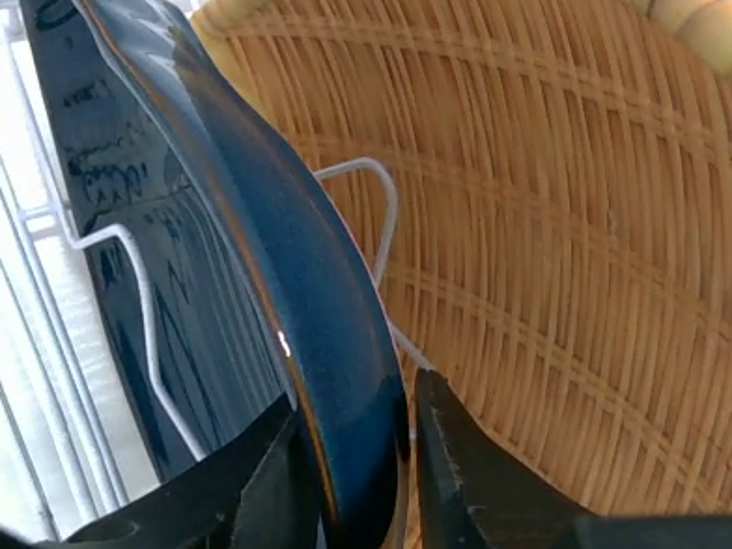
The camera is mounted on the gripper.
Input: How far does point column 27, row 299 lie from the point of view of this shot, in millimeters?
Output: 249 millimeters.
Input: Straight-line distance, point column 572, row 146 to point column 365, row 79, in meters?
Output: 0.069 meters.
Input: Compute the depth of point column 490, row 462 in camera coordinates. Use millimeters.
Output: 95 millimeters.
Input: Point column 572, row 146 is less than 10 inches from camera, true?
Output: Yes.
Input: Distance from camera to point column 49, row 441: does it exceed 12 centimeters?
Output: Yes.
